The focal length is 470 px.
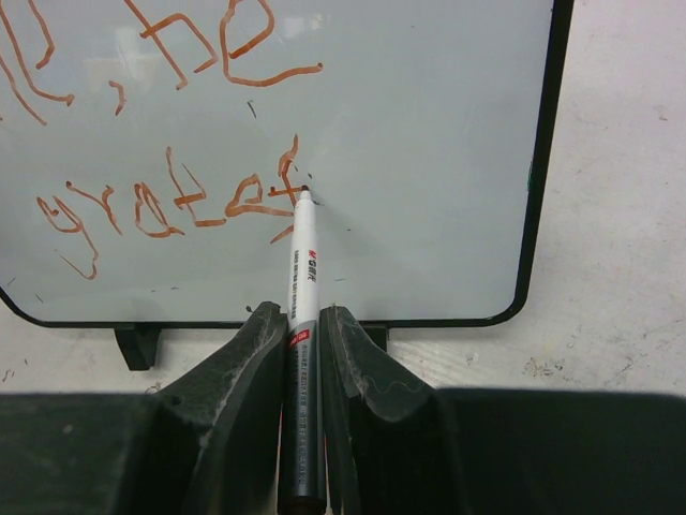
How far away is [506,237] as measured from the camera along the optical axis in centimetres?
20.6

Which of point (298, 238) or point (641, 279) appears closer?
point (298, 238)

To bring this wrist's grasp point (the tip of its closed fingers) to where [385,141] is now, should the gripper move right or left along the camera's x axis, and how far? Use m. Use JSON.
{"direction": "right", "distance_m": 0.029}

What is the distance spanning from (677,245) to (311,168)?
208mm

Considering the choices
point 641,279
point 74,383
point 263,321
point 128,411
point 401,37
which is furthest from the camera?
point 74,383

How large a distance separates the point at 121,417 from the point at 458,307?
0.722ft

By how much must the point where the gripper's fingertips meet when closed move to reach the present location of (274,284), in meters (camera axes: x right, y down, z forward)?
(-0.022, -0.004, 0.089)

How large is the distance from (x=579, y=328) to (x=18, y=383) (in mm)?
348

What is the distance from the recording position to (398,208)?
0.657 ft

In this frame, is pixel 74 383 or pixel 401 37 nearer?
pixel 401 37

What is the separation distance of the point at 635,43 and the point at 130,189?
325mm

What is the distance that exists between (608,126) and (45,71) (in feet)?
0.996

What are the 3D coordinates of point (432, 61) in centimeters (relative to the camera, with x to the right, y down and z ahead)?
(3.0, -6.6, 15.9)

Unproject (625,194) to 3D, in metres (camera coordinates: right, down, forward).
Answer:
(0.162, -0.036, 0.276)

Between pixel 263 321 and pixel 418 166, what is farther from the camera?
pixel 418 166

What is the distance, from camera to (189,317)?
262 millimetres

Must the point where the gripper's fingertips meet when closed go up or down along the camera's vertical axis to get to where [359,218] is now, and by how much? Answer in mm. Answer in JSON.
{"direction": "up", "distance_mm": 35}

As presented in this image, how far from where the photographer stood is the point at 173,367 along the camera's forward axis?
0.283m

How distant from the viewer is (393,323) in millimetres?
248

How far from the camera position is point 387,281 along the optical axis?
229 mm

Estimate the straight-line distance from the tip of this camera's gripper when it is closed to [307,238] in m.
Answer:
0.029

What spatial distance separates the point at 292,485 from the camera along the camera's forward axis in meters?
0.091

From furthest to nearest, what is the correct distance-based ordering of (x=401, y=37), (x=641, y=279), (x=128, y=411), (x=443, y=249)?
1. (x=641, y=279)
2. (x=443, y=249)
3. (x=401, y=37)
4. (x=128, y=411)

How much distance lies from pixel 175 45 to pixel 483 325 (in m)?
0.189

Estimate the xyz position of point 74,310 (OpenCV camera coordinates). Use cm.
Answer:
(-16.2, 3.2, 27.0)

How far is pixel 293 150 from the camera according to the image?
186 mm

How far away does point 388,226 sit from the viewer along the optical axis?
8.16 inches
